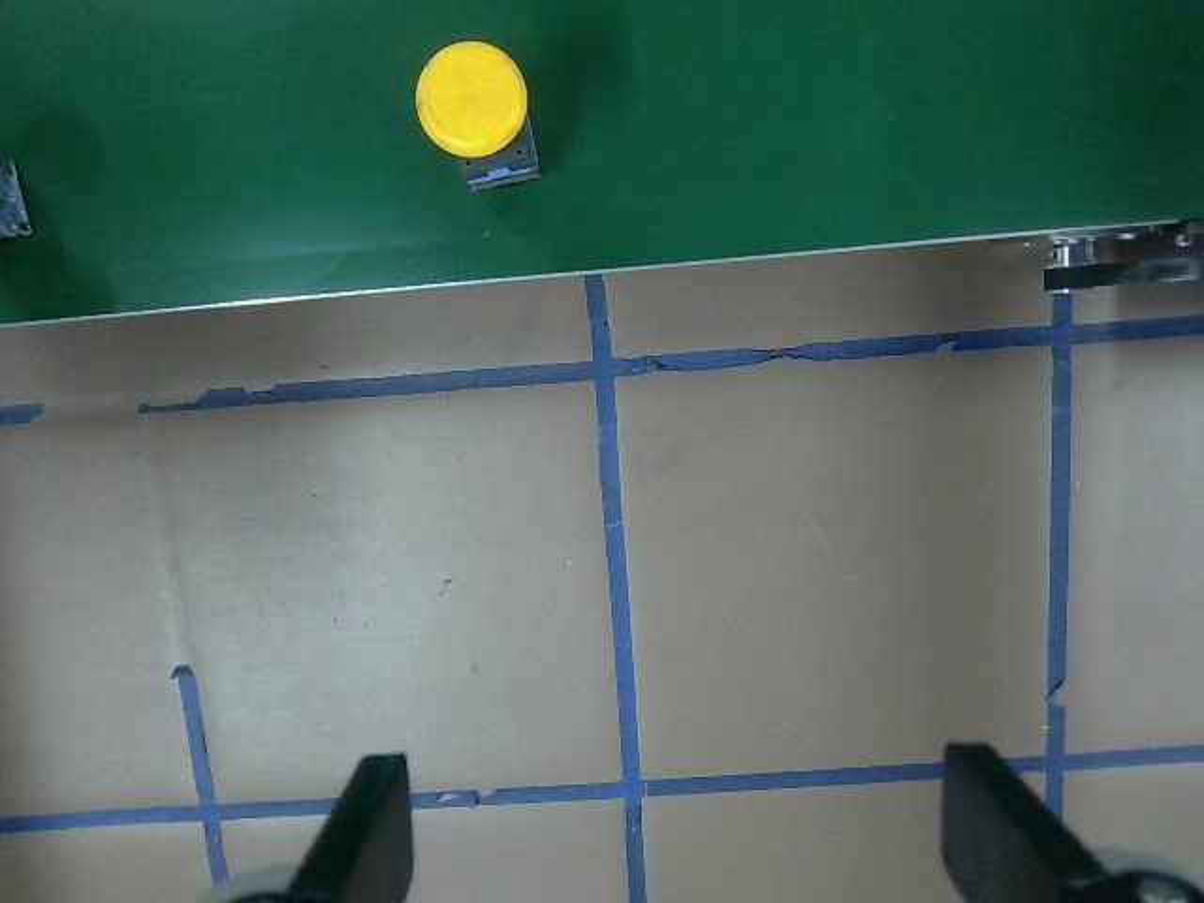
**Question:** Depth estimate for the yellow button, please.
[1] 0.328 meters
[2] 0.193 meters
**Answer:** 1

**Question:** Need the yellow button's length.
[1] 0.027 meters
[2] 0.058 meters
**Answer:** 2

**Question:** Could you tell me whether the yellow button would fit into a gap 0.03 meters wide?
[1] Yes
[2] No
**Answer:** 2

